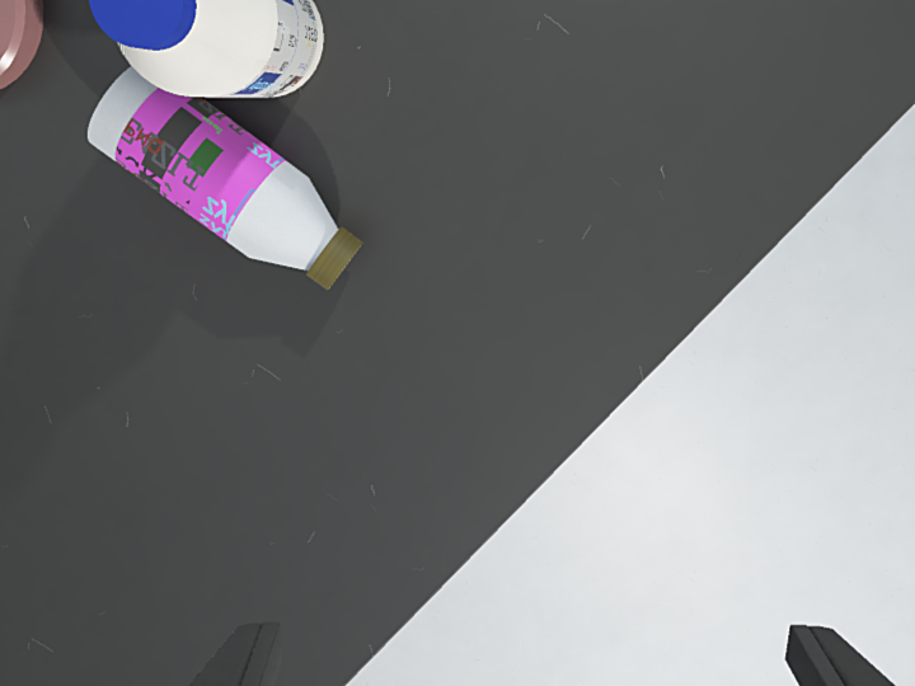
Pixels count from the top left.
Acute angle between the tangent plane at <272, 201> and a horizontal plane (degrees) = 25
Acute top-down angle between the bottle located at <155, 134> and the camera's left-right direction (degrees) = 37
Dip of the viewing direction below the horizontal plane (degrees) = 74
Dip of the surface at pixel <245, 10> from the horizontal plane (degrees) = 62
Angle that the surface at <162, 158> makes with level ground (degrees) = 9
